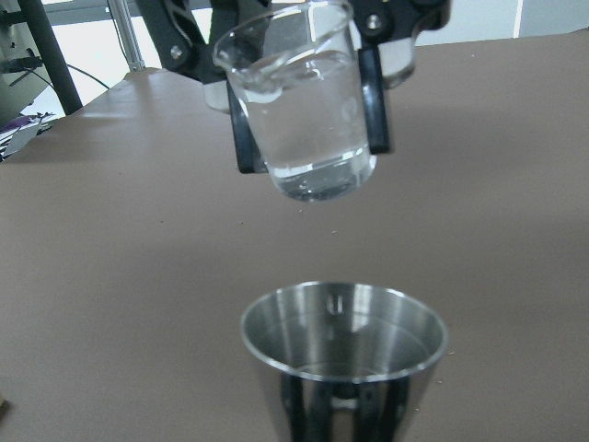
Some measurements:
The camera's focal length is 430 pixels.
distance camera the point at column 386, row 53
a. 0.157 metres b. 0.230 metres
a.
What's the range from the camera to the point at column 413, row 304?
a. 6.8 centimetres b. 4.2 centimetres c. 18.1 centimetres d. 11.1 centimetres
d.
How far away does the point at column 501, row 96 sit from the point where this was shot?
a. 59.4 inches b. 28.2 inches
b.
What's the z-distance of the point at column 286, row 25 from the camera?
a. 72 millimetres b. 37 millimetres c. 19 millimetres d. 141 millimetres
d.
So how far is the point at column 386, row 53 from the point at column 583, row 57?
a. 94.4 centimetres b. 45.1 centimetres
a.
